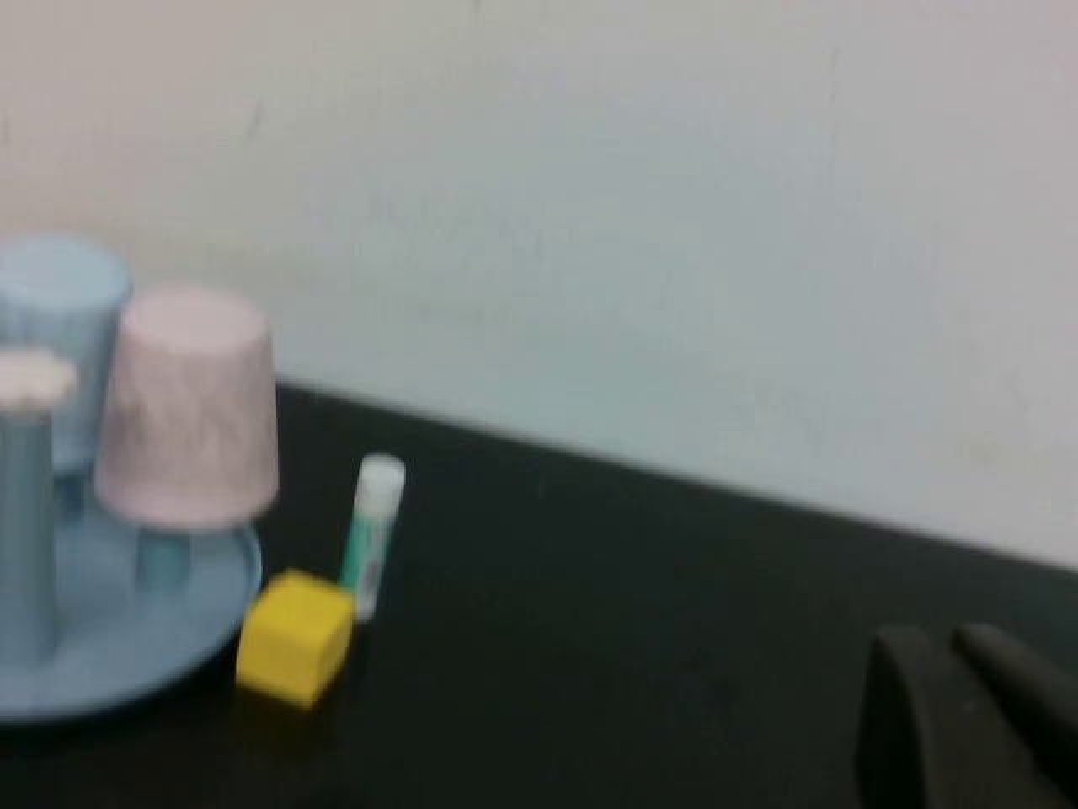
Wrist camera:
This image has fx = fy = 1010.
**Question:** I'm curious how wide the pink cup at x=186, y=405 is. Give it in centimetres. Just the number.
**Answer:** 6.0

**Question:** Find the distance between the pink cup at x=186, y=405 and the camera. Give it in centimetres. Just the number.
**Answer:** 35.5

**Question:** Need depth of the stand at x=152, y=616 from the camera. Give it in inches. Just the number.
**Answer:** 15.5

